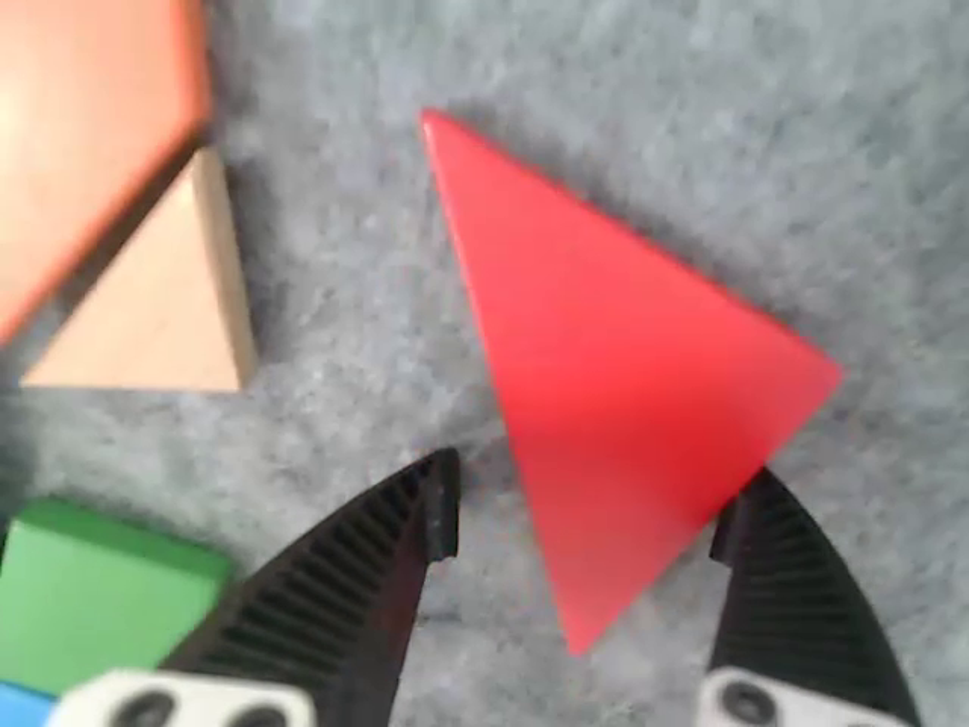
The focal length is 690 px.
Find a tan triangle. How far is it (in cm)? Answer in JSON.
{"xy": [162, 318], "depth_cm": 9.7}
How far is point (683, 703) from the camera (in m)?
0.14
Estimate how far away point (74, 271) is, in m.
0.10
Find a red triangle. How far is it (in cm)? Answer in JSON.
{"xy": [651, 390], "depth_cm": 9.6}
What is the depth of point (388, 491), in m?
0.10
